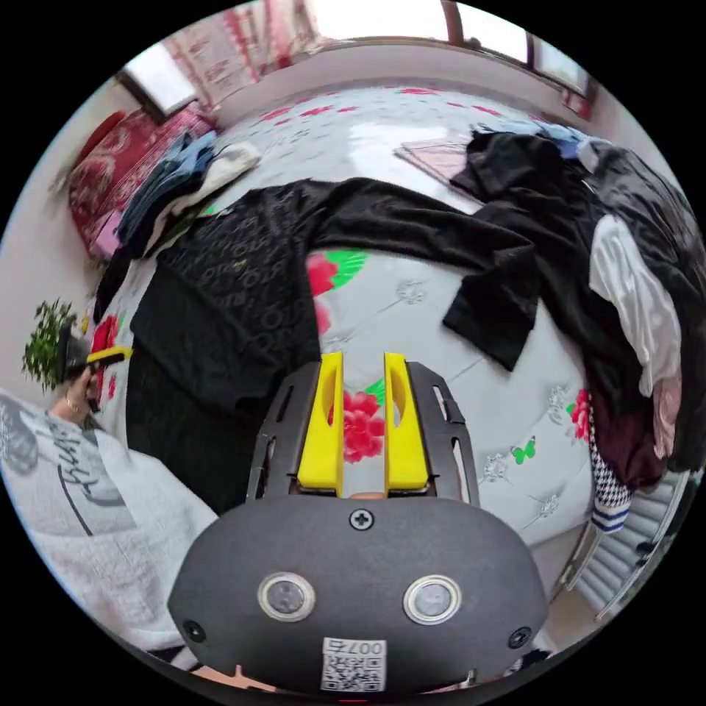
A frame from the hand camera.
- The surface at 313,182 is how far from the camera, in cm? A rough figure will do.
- Approximately 31 centimeters
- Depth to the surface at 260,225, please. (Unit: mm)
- Approximately 321 millimeters
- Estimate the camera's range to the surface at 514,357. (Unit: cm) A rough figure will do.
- Approximately 20 centimeters
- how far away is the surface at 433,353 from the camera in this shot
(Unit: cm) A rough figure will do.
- Approximately 22 centimeters
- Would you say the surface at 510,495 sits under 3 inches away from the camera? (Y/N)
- N
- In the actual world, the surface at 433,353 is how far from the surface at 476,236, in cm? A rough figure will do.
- Approximately 17 centimeters
